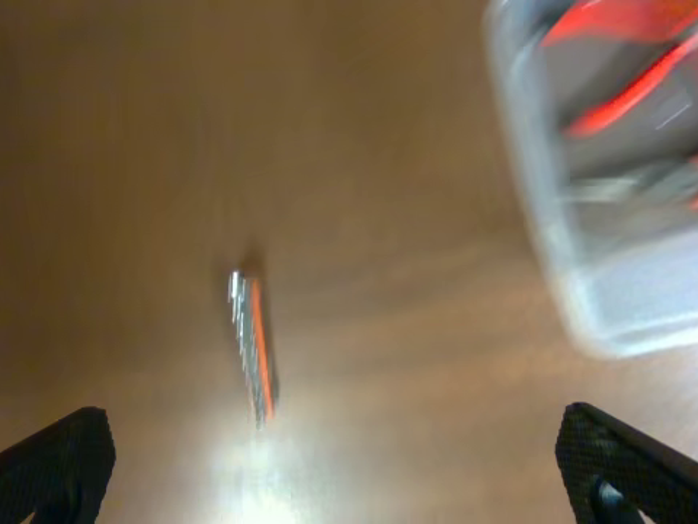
closer to camera (the surface at (432, 99) vs the surface at (135, 299)): the surface at (432, 99)
closer to camera (the surface at (547, 384) vs the surface at (550, 133)): the surface at (550, 133)
distance the surface at (221, 143) to the surface at (432, 99): 0.147 m
the surface at (61, 66) camera depth: 0.332 m
estimated depth of the surface at (291, 236): 0.341 m
spatial distance the surface at (135, 299) to the surface at (547, 384): 0.322 m
camera-to-surface at (221, 143) distance: 0.330 m
3D distance between the surface at (291, 236) and the surface at (61, 66): 0.205 m
